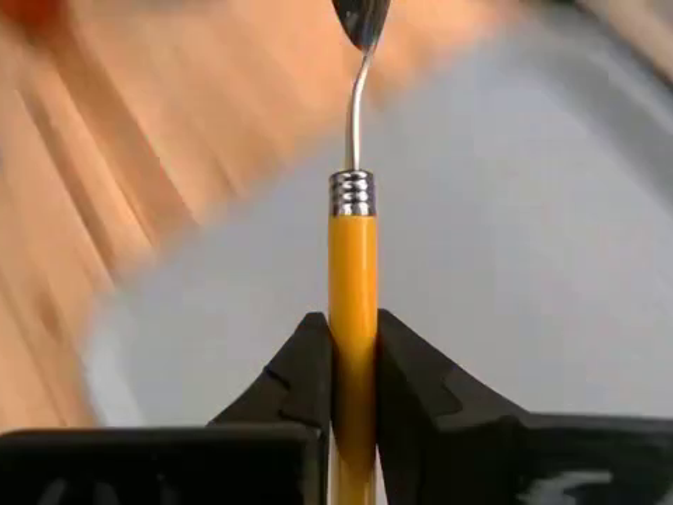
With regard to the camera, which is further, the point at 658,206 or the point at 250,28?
the point at 250,28

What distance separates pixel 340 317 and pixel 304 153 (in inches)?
11.56

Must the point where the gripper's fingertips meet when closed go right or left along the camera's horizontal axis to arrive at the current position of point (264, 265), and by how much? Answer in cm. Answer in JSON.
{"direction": "left", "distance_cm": 5.9}

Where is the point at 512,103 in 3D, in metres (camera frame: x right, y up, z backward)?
(0.131, 0.112, -0.351)

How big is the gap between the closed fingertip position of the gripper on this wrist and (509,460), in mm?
71

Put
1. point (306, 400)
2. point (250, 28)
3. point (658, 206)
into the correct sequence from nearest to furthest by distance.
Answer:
point (306, 400) → point (658, 206) → point (250, 28)

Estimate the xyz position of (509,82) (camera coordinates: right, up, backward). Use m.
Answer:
(0.130, 0.129, -0.353)

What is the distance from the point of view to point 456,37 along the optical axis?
37.0cm

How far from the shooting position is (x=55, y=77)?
1.387 ft

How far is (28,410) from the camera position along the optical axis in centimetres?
35.5

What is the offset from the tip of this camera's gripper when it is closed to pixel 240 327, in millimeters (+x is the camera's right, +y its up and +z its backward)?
(-76, -39, -235)

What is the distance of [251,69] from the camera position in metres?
0.392

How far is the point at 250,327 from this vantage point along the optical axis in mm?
344

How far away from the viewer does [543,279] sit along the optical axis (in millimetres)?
324

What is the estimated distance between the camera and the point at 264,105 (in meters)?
0.383

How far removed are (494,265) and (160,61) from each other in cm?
34.1

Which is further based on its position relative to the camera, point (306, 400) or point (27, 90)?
point (27, 90)

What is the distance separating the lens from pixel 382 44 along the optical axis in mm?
378

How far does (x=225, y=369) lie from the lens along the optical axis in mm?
340

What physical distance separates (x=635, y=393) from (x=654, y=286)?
0.071 metres

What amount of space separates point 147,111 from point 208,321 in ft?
0.662

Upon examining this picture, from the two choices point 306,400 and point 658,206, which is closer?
point 306,400

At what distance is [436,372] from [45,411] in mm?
393

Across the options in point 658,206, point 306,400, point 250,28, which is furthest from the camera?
point 250,28

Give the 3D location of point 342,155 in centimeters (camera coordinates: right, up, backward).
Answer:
(0.4, 7.6, -35.8)

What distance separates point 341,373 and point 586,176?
0.312 m

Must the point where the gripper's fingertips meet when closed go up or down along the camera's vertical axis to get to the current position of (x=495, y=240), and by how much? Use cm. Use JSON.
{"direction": "up", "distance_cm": 2.7}
